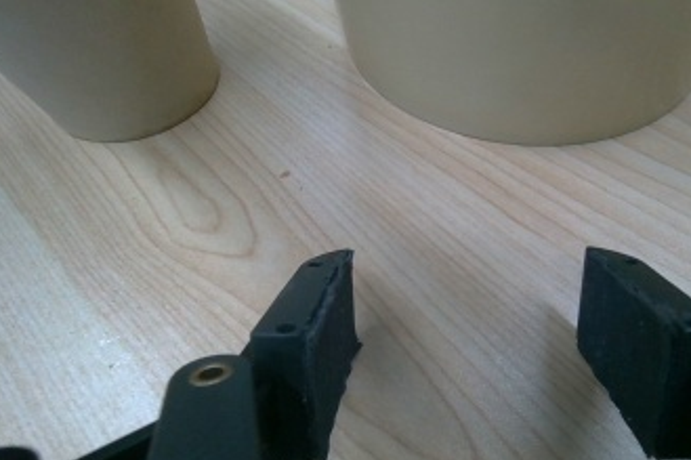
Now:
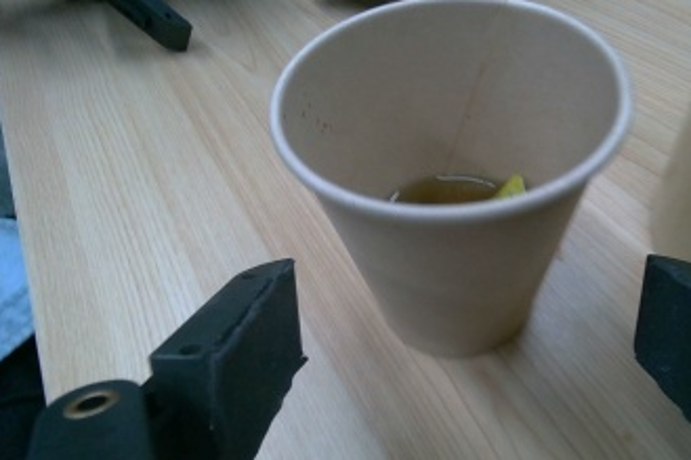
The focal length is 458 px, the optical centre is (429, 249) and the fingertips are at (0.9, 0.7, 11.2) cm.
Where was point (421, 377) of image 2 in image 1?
[86, 160]
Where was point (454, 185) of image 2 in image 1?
out of view
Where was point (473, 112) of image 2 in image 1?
out of view
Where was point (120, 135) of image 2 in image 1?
out of view
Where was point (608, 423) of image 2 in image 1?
[268, 167]
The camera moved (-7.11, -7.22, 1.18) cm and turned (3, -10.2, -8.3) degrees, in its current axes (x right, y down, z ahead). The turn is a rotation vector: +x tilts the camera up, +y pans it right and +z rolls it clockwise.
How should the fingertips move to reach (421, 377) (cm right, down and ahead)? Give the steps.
In image 1: (86, 160)
Lens distortion: small
Corrected for the turn = (86, 160) rotated by (-3, 10.2, 8.3) degrees = (214, 155)
Disparity in y = 155 - 377 = -222 px
Pixels from centre = 155 - 249 = -94 px
Depth = (focal length * move down - pixels from centre * move ahead) / disparity = (458 * (-7.22) - (-94) * 1.18) / (-222) = (-3306.76 - (-110.92)) / (-222) = -3195.84 / (-222) = 14.4 cm
Right of the camera = (x - centre x) * depth / focal length = (421 - 429) * 14.4 / 458 = -0.3 cm
Down from the camera = (y - centre y) * depth / focal length = (377 - 249) * 14.4 / 458 = 4.0 cm
From the fingertips = (right, down, depth) - fingertips = (-0.3, 4.0, 14.4) - (0.9, 0.7, 11.2) = (-1.2, 3.3, 3.2) cm
Between the fingers? no
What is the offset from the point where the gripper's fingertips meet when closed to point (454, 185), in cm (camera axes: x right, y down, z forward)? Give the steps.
In image 1: out of view, so can't triangulate
Depth by eye ≈ 15.3 cm
Right of the camera = (x - centre x) * depth / focal length = (454 - 429) * 15.3 / 458 = 0.8 cm
Down from the camera = (y - centre y) * depth / focal length = (185 - 249) * 15.3 / 458 = -2.1 cm
From the fingertips = (right, down, depth) - fingertips = (0.8, -2.1, 15.3) - (0.9, 0.7, 11.2) = (-0.1, -2.8, 4.1) cm
Between the fingers? no
